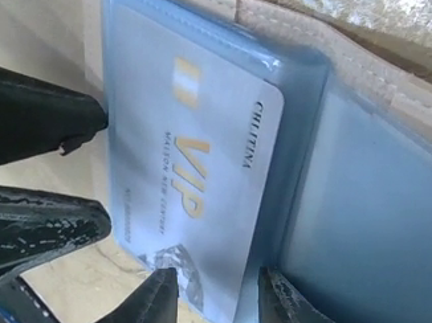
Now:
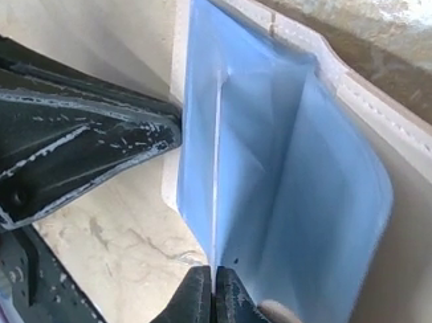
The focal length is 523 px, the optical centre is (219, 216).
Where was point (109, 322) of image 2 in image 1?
[55, 313]
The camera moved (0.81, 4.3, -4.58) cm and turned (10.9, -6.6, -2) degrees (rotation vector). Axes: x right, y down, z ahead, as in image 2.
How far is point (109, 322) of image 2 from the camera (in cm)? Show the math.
Match in image 1: (55, 313)
Lens distortion: small
With the camera's turn undone = (55, 313) rotated by (-10.9, 6.6, 2) degrees = (107, 411)
Shift in y = 411 - 322 = 89 px
Pixels from centre = 411 - 216 = 195 px
Depth = (focal length * move down - pixels from centre * move ahead) / shift = (523 * 4.3 - 195 * (-4.58)) / 89 = (2248.9 - (-893.1)) / 89 = 3142 / 89 = 35.3 cm
